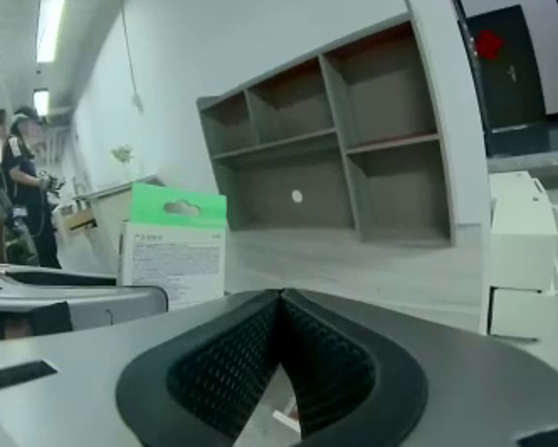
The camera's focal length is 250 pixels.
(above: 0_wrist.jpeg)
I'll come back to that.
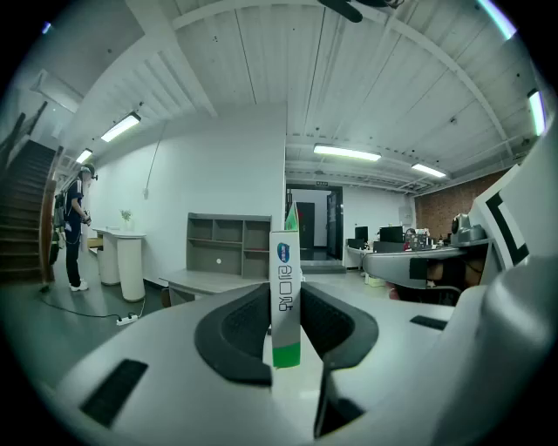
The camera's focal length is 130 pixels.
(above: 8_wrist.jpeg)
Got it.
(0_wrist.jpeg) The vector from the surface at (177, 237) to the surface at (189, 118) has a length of one hundred twenty-five centimetres.
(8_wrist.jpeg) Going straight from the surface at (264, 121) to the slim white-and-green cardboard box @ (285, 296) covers one hundred eighty-two centimetres.
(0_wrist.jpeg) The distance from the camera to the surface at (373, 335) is seven centimetres.
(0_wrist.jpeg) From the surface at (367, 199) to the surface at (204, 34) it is one hundred one centimetres.
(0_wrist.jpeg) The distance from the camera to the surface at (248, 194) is one hundred fourteen centimetres.
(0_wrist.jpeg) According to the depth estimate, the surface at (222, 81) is ninety-six centimetres from the camera.
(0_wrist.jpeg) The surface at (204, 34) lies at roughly ninety-two centimetres from the camera.
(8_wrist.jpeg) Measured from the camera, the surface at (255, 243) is one hundred twenty-seven centimetres away.
